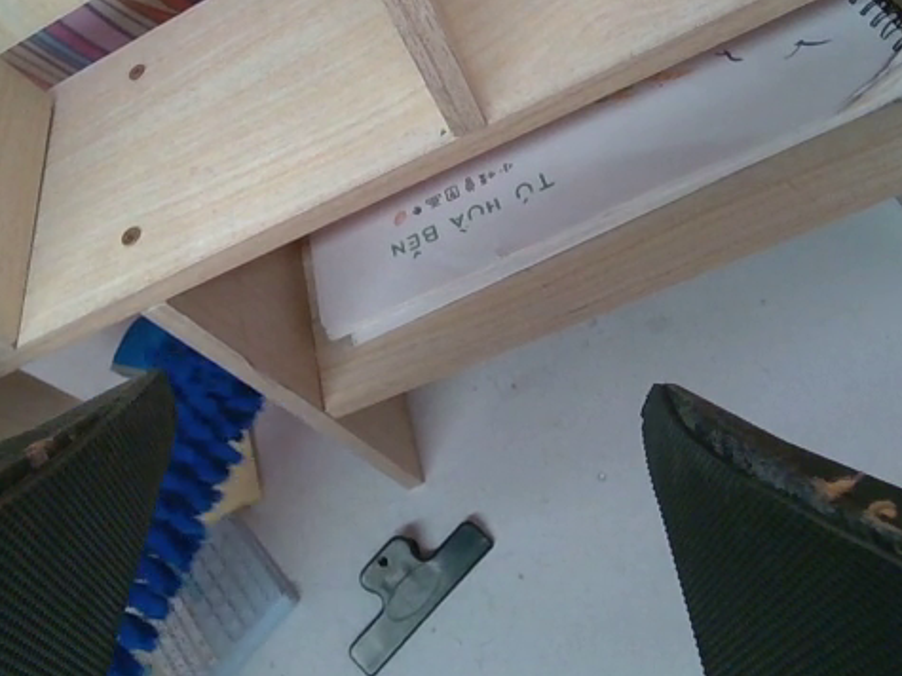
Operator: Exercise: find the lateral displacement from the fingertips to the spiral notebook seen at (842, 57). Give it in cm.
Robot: That's 17.9 cm right.
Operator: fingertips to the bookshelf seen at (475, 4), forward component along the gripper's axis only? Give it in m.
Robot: 0.162 m along the approach axis.
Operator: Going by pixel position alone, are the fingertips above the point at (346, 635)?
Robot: Yes.
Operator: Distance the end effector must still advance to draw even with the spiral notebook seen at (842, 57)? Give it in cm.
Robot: Roughly 20.2 cm ahead of the tips.
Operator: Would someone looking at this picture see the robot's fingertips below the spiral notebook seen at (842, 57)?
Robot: Yes.
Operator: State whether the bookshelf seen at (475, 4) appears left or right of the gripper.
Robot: The bookshelf seen at (475, 4)? right.
